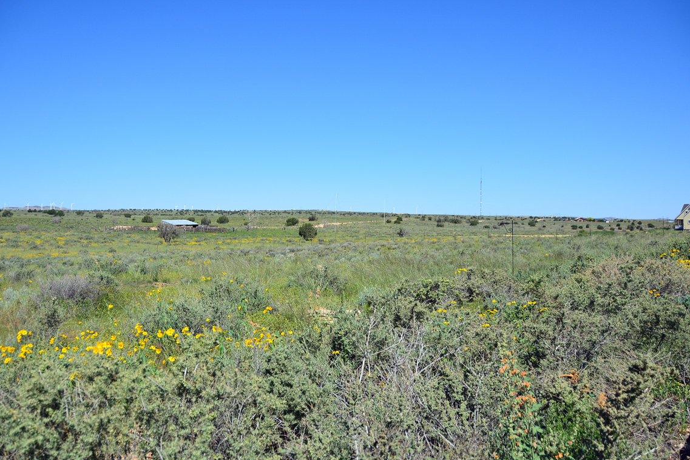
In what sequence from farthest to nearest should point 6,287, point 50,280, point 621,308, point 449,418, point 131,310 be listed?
point 6,287
point 50,280
point 131,310
point 621,308
point 449,418

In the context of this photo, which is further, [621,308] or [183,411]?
[621,308]

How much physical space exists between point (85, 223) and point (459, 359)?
6830cm

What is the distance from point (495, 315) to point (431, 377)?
9.37 ft

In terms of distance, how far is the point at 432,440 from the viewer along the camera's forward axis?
2944mm

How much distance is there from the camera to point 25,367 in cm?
322

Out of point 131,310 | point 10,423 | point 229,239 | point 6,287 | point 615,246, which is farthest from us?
point 229,239

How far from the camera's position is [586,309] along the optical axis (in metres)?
5.87

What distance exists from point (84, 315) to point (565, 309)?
8685 mm

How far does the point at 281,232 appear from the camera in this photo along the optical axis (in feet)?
161

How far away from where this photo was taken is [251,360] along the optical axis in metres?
3.67

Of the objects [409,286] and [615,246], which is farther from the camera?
[615,246]

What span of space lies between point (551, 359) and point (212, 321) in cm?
467

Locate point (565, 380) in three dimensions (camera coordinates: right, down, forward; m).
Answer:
(1.96, 1.34, 3.43)

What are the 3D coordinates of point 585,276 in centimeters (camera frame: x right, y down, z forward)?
(500, 97, 795)

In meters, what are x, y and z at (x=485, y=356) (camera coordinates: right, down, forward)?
(1.47, 1.33, 4.02)

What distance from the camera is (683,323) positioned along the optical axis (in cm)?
469

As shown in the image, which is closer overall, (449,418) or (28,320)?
(449,418)

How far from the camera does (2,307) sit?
24.4 feet

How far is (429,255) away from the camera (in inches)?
562

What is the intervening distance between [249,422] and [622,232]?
4581 cm

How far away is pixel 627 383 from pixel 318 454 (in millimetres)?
2472

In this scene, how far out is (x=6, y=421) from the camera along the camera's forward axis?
2307 millimetres
